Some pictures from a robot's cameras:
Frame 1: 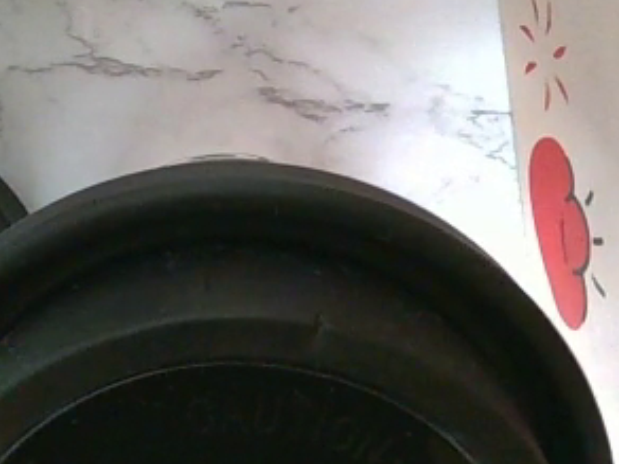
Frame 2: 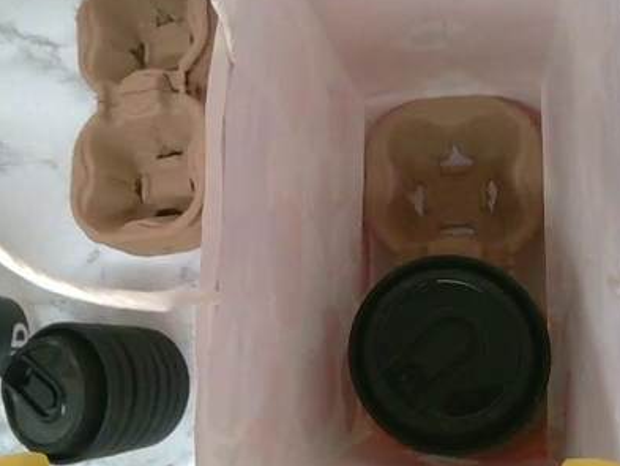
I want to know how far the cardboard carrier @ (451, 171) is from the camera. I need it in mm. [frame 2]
421 mm
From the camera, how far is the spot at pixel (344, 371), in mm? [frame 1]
73 mm
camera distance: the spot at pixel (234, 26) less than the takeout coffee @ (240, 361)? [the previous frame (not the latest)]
no
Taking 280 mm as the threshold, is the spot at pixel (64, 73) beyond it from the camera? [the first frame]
no
